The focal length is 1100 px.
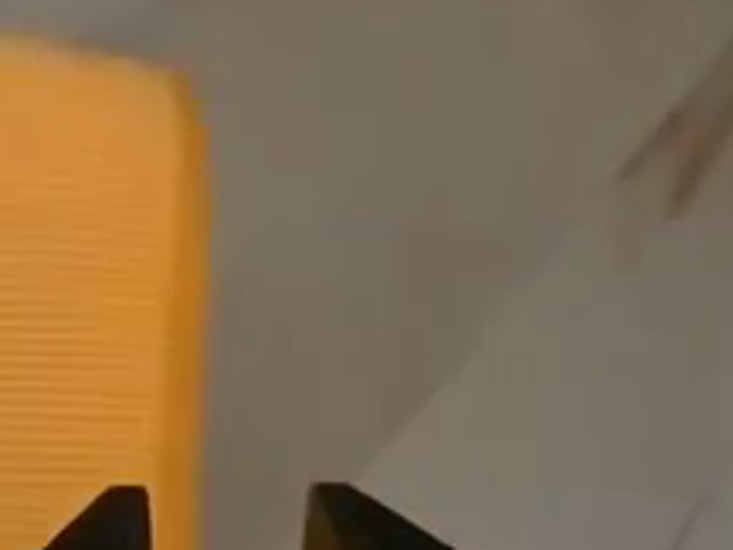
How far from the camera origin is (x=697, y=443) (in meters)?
0.282

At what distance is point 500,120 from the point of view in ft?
0.878

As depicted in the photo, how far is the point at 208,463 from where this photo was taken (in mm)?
198

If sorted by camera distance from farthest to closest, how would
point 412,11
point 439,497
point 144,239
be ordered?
point 412,11 > point 439,497 > point 144,239

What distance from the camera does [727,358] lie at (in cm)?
29.7

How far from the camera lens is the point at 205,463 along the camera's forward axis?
0.198 metres

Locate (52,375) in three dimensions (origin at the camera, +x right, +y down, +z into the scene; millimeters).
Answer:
(-49, 15, 165)

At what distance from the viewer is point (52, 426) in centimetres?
16.4

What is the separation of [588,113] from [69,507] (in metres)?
0.174

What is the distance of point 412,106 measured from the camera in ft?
0.825

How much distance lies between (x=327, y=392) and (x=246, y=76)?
6.5 cm

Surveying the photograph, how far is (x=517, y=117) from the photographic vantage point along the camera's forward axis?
272 mm

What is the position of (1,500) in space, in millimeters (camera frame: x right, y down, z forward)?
(-55, 34, 157)

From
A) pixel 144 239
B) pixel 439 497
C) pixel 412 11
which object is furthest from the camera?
pixel 412 11

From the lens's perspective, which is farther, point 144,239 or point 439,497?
point 439,497

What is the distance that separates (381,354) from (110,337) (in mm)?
72

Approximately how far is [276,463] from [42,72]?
0.084m

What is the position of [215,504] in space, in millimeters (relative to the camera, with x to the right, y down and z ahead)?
(-28, 42, 197)

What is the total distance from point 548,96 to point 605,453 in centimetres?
8.5

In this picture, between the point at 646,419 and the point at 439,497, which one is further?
the point at 646,419

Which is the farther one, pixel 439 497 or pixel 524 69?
pixel 524 69

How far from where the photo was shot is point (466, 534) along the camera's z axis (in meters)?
0.232

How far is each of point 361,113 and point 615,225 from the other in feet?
0.249
